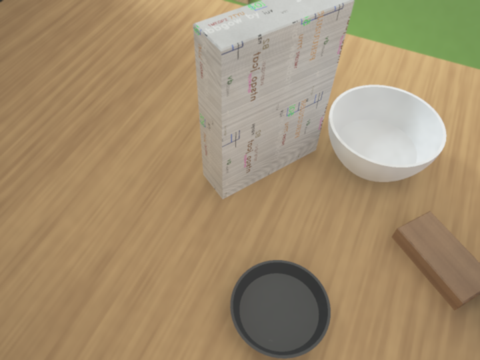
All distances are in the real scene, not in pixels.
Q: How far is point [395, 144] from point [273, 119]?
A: 11.9 cm.
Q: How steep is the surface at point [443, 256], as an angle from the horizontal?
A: 0°.
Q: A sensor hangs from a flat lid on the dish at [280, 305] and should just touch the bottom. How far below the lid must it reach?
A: 0.7 cm.
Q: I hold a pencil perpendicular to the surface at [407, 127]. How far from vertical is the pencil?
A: 62°.
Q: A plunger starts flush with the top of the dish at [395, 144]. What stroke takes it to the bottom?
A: 2.7 cm.
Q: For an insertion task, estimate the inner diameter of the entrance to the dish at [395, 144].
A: 7.9 cm.
